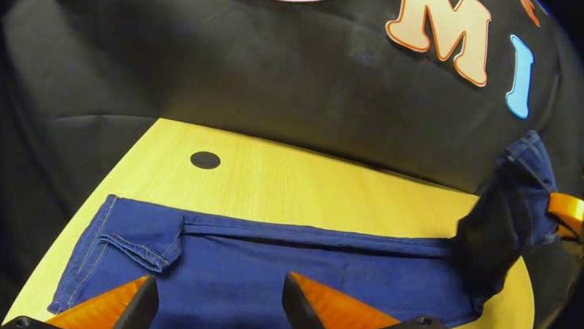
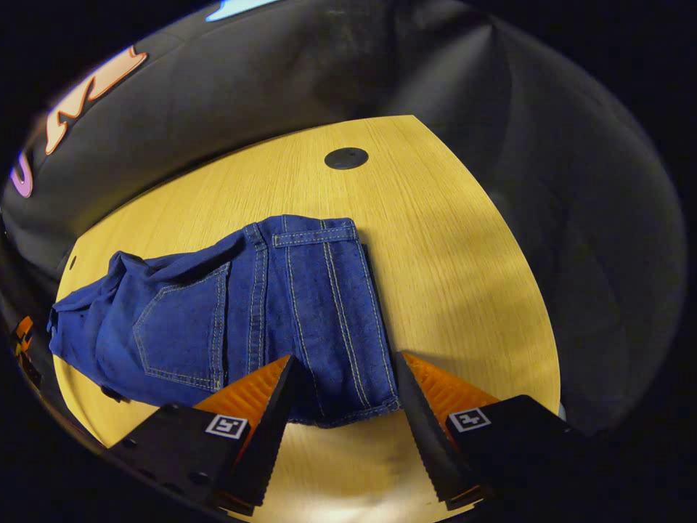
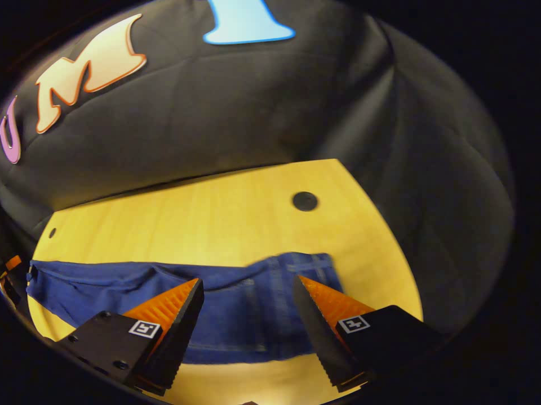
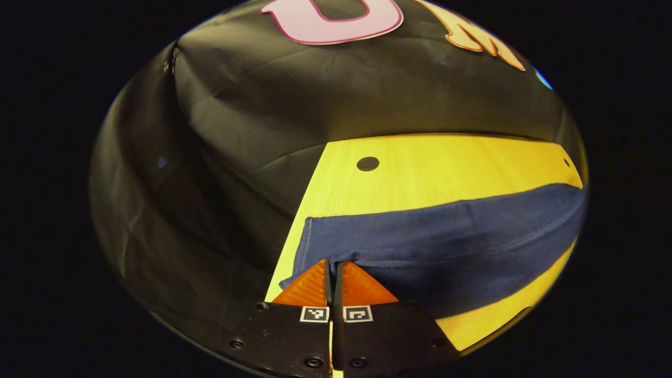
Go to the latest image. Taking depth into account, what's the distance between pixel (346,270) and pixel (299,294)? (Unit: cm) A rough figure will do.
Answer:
4
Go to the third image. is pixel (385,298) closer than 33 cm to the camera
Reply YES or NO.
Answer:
YES.
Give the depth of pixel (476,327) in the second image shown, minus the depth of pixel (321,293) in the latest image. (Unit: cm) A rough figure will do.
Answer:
6
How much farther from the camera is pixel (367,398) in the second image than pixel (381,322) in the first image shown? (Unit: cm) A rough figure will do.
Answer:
2
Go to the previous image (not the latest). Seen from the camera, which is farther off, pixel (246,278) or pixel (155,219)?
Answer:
pixel (155,219)
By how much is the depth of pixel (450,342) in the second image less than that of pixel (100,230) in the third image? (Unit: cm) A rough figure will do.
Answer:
9
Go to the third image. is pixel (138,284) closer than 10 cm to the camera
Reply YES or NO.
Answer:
NO.
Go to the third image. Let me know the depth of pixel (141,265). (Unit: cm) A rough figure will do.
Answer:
20
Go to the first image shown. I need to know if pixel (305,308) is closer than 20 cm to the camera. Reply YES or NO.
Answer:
YES.
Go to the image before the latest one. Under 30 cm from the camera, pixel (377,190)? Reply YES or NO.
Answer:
NO.
